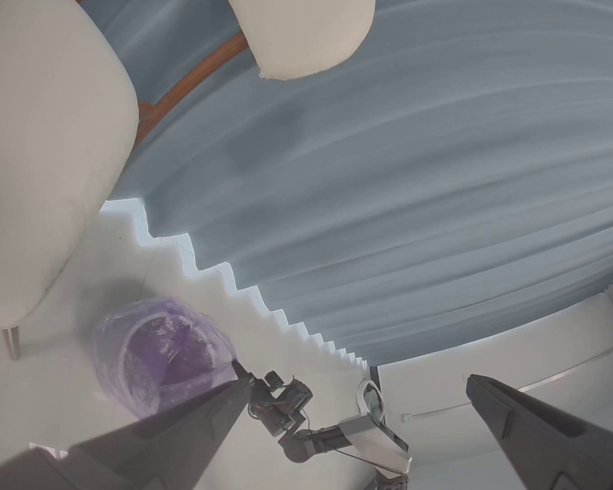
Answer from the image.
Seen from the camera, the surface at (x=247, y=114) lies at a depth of 0.478 meters.
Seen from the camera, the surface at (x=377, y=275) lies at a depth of 0.912 meters.
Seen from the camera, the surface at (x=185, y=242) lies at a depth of 0.841 meters.
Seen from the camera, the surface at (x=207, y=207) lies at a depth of 0.608 meters.
